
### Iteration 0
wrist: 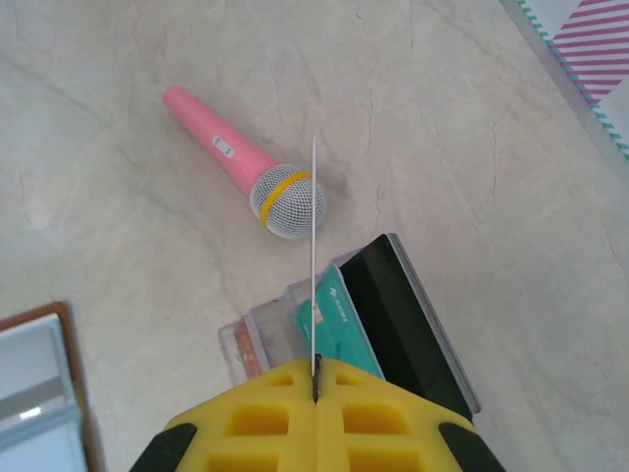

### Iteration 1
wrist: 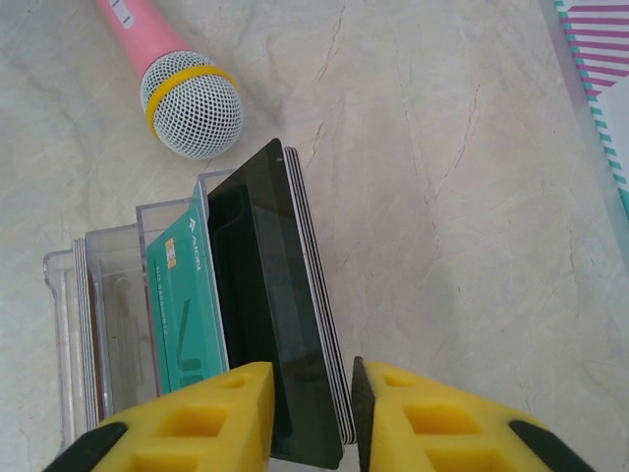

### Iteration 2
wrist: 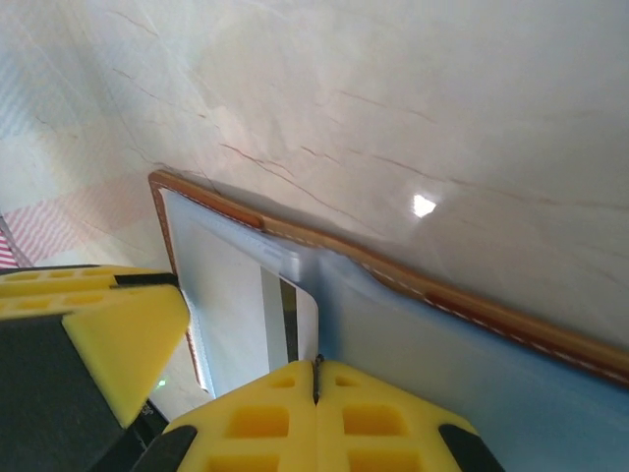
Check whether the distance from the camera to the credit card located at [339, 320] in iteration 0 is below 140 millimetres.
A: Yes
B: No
B
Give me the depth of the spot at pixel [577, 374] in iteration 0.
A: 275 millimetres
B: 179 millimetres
A
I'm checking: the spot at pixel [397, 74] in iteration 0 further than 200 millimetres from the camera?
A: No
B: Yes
B
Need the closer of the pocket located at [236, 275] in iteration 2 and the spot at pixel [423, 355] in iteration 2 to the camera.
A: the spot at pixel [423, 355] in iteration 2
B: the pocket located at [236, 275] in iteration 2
A
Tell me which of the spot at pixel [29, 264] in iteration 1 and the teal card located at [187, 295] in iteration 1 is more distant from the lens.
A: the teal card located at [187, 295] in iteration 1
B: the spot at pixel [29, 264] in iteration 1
B
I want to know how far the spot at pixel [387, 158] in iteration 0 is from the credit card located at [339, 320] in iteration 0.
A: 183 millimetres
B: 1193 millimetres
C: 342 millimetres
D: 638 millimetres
A
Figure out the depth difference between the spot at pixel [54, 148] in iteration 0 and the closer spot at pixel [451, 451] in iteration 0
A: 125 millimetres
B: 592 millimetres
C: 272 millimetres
C
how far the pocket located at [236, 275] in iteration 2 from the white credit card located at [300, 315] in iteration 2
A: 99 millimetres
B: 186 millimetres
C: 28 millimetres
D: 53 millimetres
C
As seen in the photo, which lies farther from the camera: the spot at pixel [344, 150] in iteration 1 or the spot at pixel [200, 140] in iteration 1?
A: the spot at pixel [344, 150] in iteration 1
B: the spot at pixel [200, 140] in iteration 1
A
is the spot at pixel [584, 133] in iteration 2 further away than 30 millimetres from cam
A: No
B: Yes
B
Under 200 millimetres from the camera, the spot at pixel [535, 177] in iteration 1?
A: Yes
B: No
B
